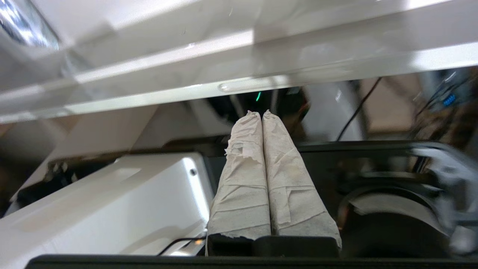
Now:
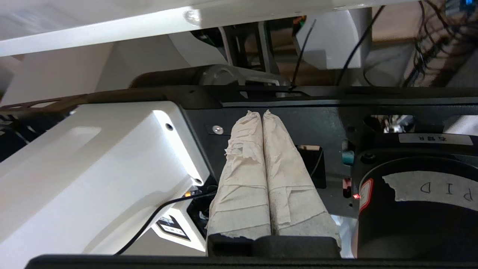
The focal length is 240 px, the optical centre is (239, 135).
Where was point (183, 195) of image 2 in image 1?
[196, 237]
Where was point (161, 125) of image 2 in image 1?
[186, 171]
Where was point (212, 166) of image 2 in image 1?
hidden
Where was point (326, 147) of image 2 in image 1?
hidden
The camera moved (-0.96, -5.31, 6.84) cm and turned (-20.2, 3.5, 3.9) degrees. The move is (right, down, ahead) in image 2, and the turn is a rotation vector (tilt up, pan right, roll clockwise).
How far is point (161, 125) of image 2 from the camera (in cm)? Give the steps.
Match in image 1: (186, 171)
Lens distortion: small
With the camera's turn undone = (186, 171) rotated by (20.2, -3.5, -3.9) degrees = (170, 90)
Disparity in y = 90 - 125 = -35 px
Pixels from centre = 90 - 135 = -45 px
Depth = (focal length * move down - pixels from centre * move ahead) / disparity = (240 * (-5.31) - (-45) * 6.84) / (-35) = (-1274.4 - (-307.8)) / (-35) = -966.6 / (-35) = 27.6 cm
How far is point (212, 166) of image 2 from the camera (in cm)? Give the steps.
Match in image 1: hidden, so can't triangulate
Depth by eye ~ 30.8 cm
